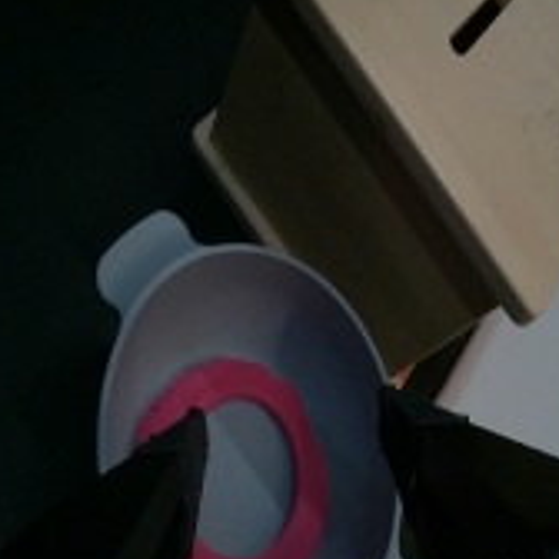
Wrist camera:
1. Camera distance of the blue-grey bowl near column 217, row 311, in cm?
The blue-grey bowl near column 217, row 311 sits 24.5 cm from the camera.
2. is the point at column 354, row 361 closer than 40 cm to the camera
Yes.
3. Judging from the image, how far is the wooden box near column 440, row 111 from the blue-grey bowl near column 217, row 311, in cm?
distance from the wooden box near column 440, row 111 to the blue-grey bowl near column 217, row 311 is roughly 11.6 cm
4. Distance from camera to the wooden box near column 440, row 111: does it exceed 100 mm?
Yes.
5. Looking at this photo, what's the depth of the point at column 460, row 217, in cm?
The camera sees the point at column 460, row 217 at a depth of 19.4 cm.
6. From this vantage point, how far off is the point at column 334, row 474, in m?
The camera sees the point at column 334, row 474 at a depth of 0.245 m.
